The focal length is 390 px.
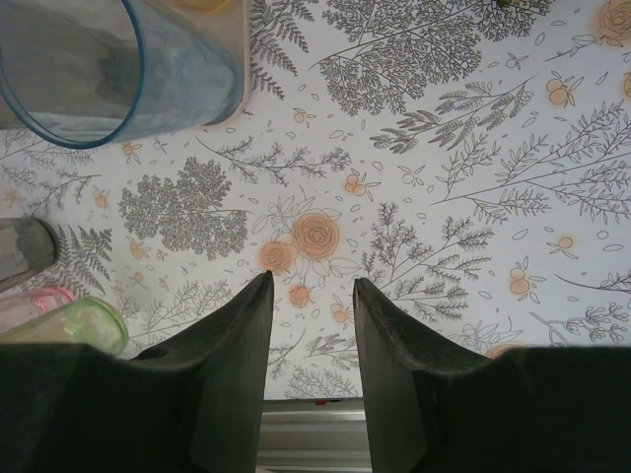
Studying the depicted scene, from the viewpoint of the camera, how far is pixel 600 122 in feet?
0.798

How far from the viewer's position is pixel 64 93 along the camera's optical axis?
0.676 feet

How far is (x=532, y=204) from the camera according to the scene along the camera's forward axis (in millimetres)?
265

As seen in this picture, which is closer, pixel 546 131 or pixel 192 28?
pixel 192 28

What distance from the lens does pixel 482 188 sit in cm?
27.2

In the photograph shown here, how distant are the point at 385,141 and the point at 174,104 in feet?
0.481

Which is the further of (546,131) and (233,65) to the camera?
(233,65)

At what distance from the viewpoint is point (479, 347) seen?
29.9 centimetres

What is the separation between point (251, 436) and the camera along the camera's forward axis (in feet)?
0.339

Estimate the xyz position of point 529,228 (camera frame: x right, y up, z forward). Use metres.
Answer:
(0.149, 0.005, 0.269)

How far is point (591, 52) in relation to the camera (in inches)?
9.31

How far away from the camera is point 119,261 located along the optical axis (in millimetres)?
376

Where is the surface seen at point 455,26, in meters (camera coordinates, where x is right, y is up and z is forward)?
(0.091, 0.137, 0.252)

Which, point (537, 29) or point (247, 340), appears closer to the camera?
point (247, 340)

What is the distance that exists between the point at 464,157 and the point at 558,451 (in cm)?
26.4

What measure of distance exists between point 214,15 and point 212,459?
0.304 meters

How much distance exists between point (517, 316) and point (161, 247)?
1.004 feet
